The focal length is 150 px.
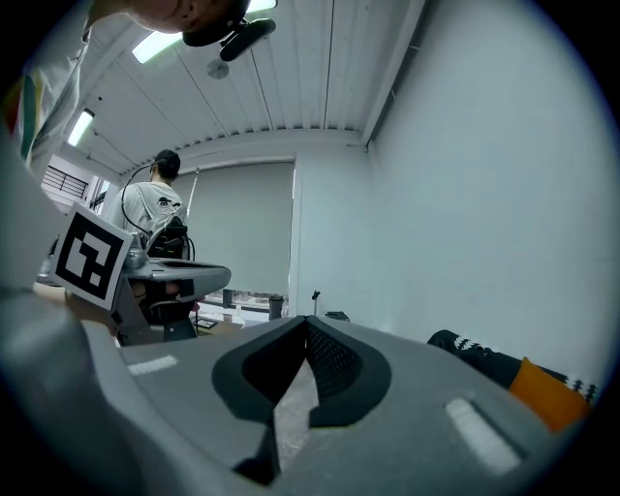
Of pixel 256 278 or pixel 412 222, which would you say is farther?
pixel 256 278

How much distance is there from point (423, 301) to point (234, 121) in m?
2.799

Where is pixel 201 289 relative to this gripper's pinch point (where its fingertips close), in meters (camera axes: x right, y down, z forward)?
(-0.120, -0.003, 0.039)

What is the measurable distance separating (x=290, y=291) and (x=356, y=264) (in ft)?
2.469

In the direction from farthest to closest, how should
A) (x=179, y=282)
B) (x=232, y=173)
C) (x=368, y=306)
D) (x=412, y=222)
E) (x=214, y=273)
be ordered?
(x=232, y=173), (x=368, y=306), (x=412, y=222), (x=214, y=273), (x=179, y=282)

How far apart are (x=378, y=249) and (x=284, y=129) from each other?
2.002 m

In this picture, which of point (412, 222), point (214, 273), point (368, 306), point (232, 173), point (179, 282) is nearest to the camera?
point (179, 282)

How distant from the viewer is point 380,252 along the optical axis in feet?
5.018

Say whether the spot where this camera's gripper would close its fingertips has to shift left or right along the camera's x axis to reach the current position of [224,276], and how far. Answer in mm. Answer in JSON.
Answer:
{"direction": "left", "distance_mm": 108}

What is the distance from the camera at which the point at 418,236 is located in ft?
3.139

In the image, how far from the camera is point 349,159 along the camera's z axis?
5.654 feet

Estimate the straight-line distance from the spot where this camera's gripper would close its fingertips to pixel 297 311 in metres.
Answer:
1.496

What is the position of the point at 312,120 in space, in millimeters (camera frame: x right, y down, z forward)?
(38, -1635, 1564)

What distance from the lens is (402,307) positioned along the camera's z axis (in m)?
1.064

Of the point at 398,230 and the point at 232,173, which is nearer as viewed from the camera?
the point at 398,230

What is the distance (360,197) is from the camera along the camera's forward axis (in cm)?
163.6

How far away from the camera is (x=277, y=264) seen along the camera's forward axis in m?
1.698

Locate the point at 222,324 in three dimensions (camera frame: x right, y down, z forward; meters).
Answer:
(-0.773, 0.693, 1.099)

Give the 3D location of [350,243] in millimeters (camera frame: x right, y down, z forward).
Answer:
(442, -27, 1558)

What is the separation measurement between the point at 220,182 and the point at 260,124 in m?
0.997

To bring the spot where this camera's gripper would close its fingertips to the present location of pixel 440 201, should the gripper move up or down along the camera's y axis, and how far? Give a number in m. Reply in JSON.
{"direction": "up", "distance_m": 0.333}

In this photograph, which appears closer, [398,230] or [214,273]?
[214,273]

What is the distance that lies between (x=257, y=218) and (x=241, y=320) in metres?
1.193

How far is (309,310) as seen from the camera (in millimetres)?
1459

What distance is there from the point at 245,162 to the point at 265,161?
1.018 feet

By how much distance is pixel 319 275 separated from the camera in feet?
4.970

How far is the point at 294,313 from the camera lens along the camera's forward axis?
145.2 cm
